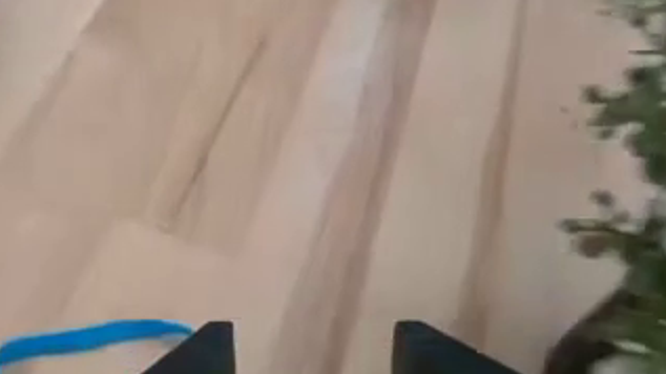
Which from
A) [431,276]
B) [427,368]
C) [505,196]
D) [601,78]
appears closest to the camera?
[427,368]

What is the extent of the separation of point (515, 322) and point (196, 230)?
124mm

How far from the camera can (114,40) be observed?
0.904ft

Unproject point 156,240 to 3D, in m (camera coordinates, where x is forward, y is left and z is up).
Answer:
(0.231, 0.062, -0.019)

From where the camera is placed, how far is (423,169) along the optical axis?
0.289m

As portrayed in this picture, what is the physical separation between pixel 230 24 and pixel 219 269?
0.398 ft

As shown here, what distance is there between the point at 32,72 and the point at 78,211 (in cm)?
6.5

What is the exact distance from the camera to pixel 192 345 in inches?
3.56

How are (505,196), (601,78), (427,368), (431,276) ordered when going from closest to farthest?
(427,368)
(431,276)
(505,196)
(601,78)

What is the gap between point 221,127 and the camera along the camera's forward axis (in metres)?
0.268

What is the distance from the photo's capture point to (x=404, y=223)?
271 millimetres

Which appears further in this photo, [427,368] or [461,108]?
[461,108]

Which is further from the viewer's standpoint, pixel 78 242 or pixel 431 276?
pixel 431 276

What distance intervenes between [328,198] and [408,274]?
1.64 inches

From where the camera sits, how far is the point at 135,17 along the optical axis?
0.287 m

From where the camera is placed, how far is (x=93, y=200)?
231 mm

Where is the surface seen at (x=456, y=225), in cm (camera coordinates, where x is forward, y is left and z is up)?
(27.8, -4.8, -1.6)

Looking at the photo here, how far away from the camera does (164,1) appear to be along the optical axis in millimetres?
297

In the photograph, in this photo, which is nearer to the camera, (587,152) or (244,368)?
(244,368)

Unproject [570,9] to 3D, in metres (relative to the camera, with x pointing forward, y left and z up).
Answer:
(0.384, -0.123, 0.093)

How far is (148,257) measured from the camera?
22.7cm

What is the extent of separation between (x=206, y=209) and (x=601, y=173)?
7.18 inches
